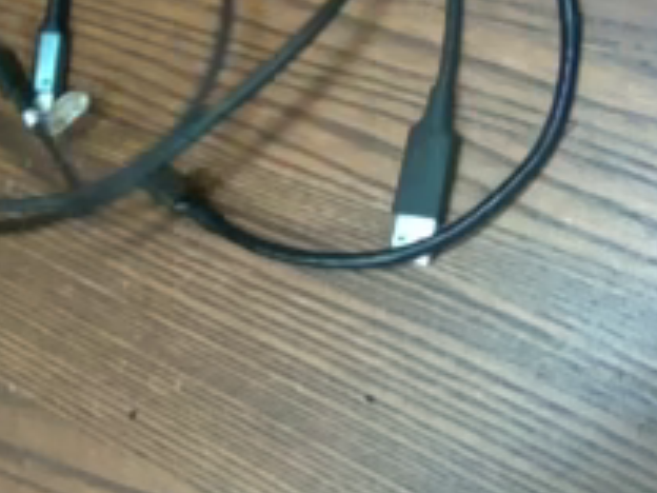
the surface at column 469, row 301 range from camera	29.7 centimeters
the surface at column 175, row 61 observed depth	33.7 centimeters
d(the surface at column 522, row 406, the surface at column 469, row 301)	3.2 centimeters
